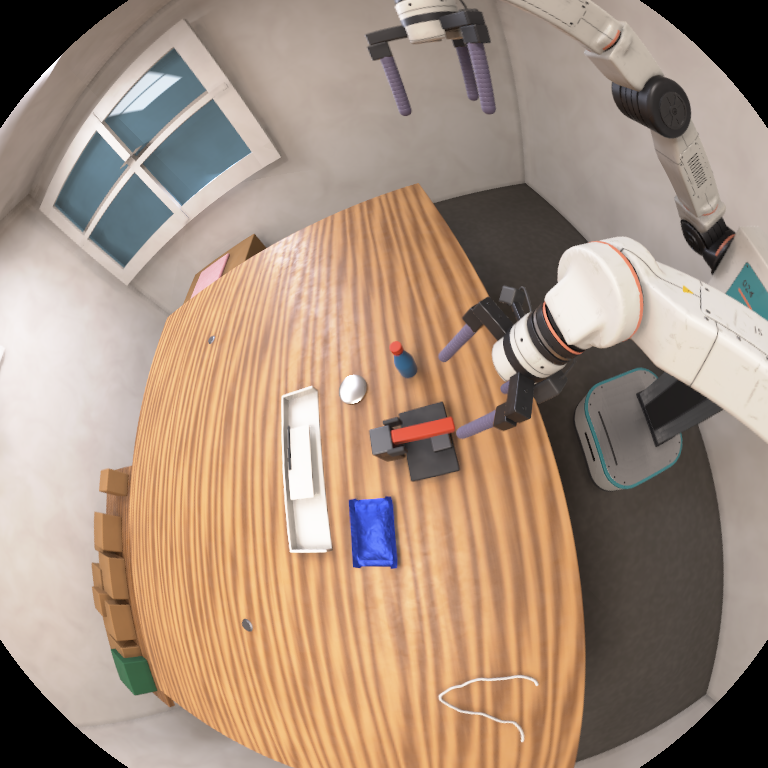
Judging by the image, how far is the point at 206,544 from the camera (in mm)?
756

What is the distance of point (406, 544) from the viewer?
584mm

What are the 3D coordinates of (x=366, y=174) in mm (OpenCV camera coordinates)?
(-153, -1828, 1945)

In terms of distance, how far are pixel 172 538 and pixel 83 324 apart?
2.56m

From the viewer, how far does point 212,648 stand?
56.3 centimetres

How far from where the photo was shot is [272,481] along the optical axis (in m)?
0.77

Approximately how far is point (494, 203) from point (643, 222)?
1.43 metres

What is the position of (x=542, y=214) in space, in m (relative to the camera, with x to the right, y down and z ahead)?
(1.364, -1.459, 1.810)

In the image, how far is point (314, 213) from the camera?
87.22 inches

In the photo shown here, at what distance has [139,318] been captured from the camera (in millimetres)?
2319

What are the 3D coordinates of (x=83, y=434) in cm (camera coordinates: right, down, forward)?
(-273.1, 45.9, 142.4)

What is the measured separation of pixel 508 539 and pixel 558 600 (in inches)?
8.38

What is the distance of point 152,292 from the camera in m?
2.43

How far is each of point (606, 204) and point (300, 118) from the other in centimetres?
229.5

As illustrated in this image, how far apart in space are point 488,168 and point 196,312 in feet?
8.94

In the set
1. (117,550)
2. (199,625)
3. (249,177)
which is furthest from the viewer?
(249,177)

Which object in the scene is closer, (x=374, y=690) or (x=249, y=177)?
(x=374, y=690)

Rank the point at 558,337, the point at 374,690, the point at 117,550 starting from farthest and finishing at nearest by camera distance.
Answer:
1. the point at 117,550
2. the point at 374,690
3. the point at 558,337

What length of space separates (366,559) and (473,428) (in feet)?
1.59

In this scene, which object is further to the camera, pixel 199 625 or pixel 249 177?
pixel 249 177

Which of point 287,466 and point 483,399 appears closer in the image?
point 483,399

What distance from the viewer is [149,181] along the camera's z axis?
126.4 cm

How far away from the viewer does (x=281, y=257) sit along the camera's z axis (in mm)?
1292
